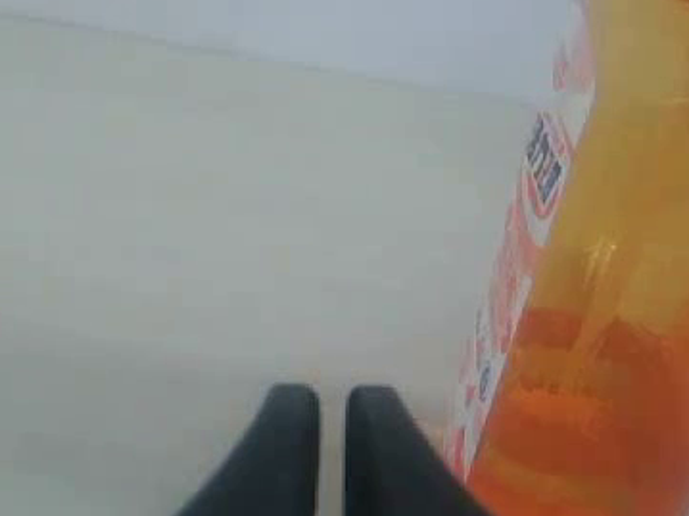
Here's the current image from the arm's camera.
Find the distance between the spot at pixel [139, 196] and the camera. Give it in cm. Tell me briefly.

Close to 47.4 centimeters.

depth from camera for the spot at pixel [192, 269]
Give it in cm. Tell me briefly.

The spot at pixel [192, 269] sits about 43.1 centimeters away.

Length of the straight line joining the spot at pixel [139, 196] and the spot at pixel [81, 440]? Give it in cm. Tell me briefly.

That's roughly 16.1 centimeters.

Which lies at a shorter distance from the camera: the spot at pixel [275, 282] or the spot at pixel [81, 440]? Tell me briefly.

Closer: the spot at pixel [81, 440]

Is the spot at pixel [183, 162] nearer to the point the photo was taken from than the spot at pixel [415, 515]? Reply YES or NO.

NO

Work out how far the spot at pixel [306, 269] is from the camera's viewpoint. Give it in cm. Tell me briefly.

That's 44.2 centimeters.

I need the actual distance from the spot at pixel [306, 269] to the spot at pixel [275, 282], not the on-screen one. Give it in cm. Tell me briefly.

1.8 centimeters or so.

